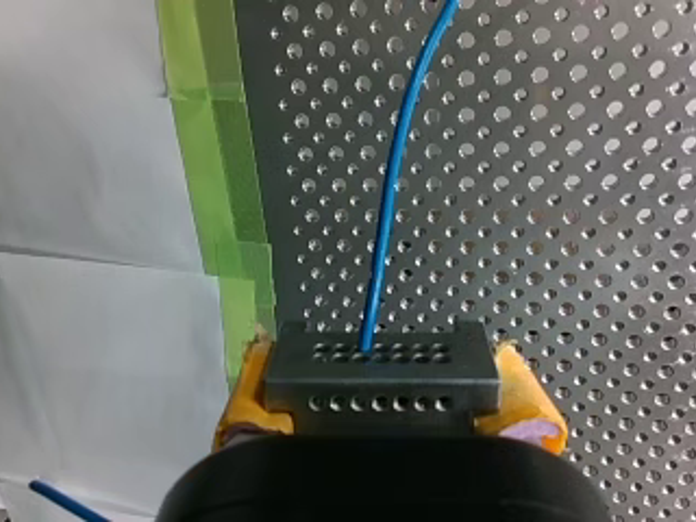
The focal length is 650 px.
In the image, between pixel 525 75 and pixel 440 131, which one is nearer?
pixel 525 75

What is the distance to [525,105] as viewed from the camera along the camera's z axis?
36.6 centimetres

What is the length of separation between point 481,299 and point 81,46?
0.30 metres

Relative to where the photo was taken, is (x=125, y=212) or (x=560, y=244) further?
(x=125, y=212)

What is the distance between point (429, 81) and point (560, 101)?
0.240ft

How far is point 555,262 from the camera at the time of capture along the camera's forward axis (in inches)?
15.63

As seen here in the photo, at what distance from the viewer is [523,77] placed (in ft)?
1.19

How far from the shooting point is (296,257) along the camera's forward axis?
1.437 feet

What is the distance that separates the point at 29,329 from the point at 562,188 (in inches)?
16.74

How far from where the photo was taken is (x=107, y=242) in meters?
0.48

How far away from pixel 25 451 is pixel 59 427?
0.202ft

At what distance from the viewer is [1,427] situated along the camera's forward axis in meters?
0.61

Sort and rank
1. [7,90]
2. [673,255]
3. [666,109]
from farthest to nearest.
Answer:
[7,90], [673,255], [666,109]

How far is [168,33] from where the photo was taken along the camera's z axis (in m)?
0.41

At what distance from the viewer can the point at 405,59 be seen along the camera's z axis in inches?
14.75

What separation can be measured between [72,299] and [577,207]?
37.2 centimetres

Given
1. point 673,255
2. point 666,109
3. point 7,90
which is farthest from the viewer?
point 7,90

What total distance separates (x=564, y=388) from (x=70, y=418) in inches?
16.19

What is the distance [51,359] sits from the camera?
0.55 metres

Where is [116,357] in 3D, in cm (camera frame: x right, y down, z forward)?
(-18.2, 7.6, 52.2)

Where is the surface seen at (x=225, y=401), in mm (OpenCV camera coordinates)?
(-94, 107, 501)

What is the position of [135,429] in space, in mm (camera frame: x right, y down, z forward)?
(-176, 140, 547)
